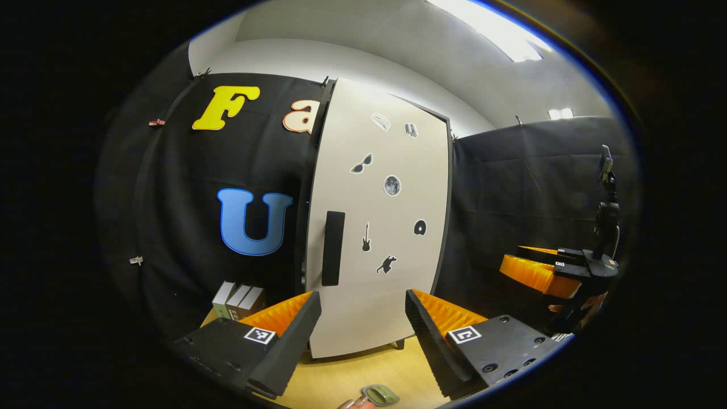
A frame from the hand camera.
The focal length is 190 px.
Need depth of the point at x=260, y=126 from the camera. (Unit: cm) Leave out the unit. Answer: 65.1
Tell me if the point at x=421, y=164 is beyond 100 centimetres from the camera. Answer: No
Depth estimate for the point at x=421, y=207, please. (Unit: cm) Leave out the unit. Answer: 42.4
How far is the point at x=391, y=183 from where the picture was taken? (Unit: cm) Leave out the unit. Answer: 38.5
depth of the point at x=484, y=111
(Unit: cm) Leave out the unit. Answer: 183.9
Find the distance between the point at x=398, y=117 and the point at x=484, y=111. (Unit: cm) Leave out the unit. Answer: 259.1
